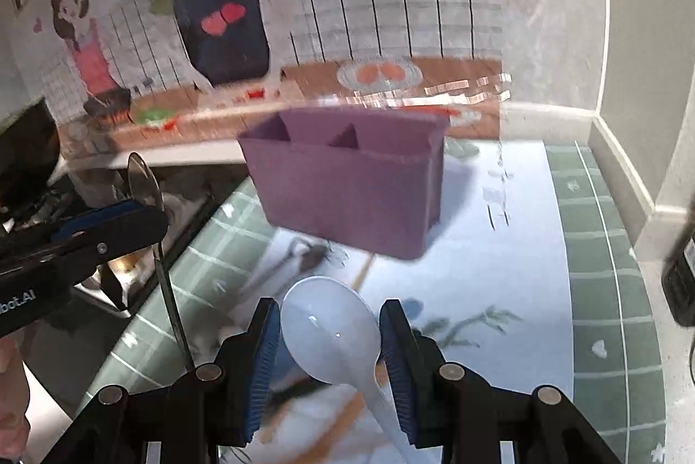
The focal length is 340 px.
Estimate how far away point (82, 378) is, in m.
0.247
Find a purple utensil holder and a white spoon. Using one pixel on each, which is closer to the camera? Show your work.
Purple utensil holder: at (347, 176), depth ~ 27.2 cm
White spoon: at (329, 327), depth ~ 14.3 cm
Comparison: 14.3 < 27.2
Closer to the camera: white spoon
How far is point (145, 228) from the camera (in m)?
0.143
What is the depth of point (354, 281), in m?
0.298
